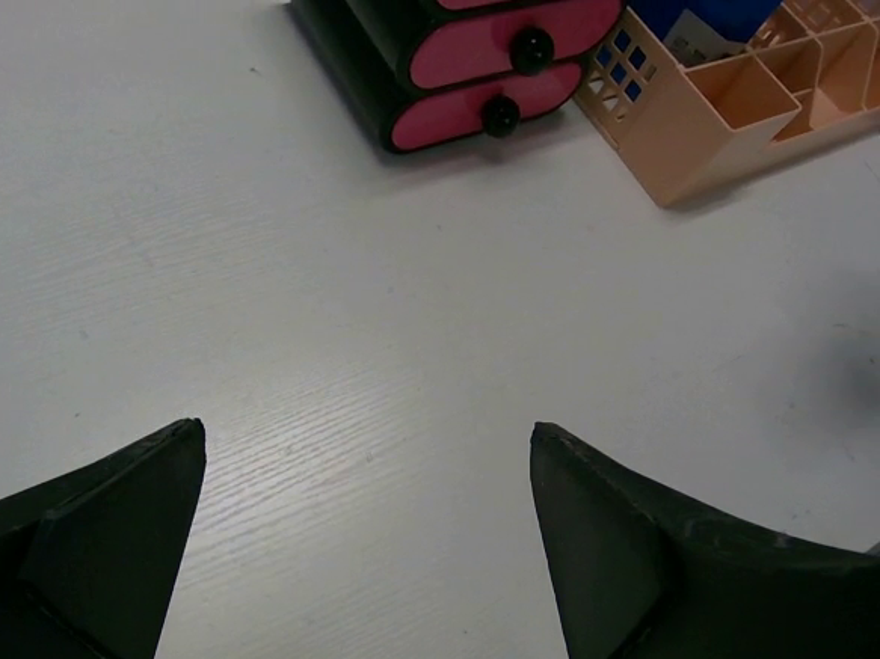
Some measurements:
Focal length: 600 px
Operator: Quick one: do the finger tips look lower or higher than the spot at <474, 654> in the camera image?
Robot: higher
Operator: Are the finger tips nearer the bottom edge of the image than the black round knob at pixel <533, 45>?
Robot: yes
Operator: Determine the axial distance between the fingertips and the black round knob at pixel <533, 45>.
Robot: 33.6 cm
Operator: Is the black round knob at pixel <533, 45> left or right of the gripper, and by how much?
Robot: right: 10.2 cm
